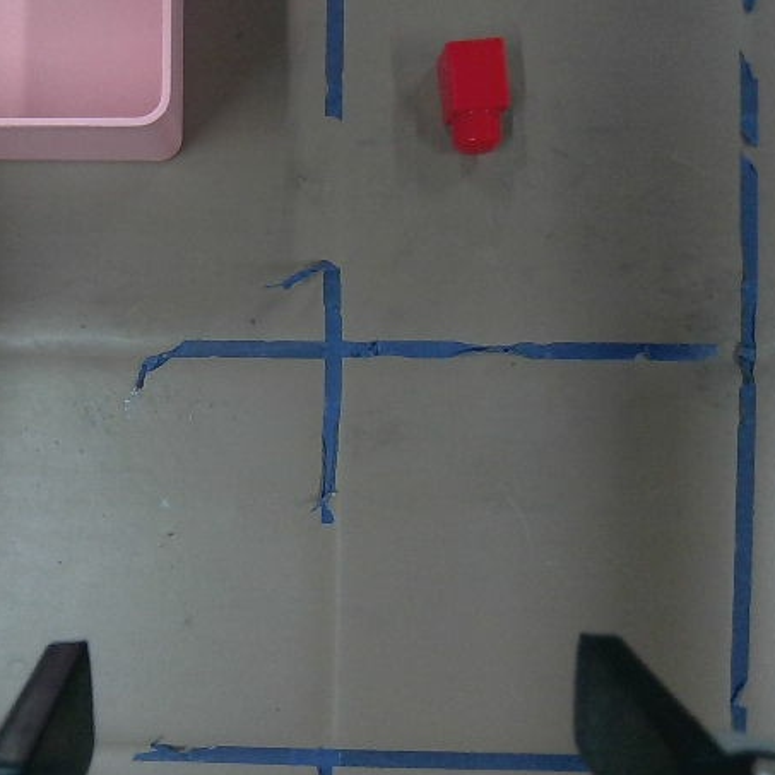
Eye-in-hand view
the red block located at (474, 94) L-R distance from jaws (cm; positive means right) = 10
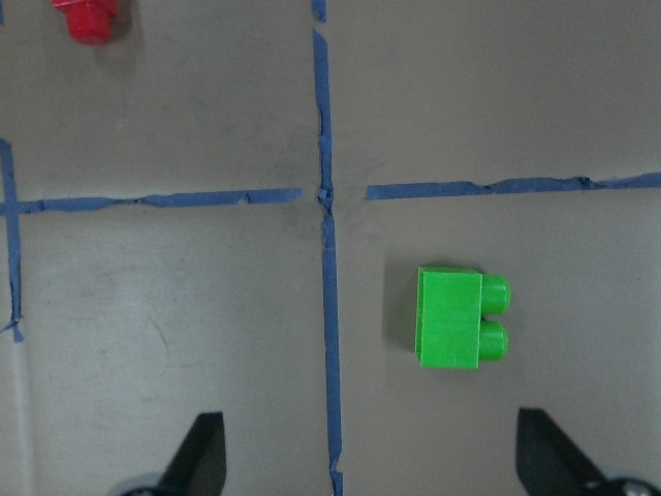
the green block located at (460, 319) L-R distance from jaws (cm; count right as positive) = 7
